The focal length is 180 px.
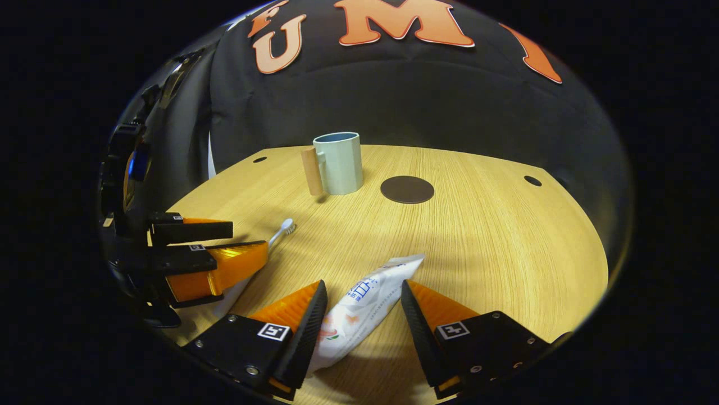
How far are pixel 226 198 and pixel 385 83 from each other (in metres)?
0.530

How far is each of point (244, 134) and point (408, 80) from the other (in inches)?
28.45

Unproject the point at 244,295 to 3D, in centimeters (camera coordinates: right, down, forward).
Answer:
(-13.2, 11.1, 14.7)

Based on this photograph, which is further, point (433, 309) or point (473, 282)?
point (473, 282)

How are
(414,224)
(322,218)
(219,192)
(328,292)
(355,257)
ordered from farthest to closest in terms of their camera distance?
(219,192)
(322,218)
(414,224)
(355,257)
(328,292)

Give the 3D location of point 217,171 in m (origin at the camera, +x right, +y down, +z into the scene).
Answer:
(-0.755, -0.215, 0.695)

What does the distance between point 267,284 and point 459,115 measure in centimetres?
55.6

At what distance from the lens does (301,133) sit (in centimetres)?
58.5

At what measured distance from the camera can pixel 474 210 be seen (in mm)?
231

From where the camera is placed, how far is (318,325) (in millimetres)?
96

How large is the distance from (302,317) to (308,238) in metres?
0.142

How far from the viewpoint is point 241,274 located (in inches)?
4.98

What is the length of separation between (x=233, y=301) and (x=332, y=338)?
4.86 inches

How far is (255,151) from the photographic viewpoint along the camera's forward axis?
705mm

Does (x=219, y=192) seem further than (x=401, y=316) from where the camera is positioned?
Yes

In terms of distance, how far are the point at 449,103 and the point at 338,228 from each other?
0.439 meters

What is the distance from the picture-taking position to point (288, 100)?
496 mm

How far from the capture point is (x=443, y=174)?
1.105 ft

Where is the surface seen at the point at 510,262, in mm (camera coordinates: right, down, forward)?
(173, 72, 146)

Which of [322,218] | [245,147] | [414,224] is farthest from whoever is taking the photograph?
[245,147]

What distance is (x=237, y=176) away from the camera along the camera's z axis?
1.497ft

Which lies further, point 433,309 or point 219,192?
point 219,192

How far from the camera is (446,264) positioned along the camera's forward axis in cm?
16.6
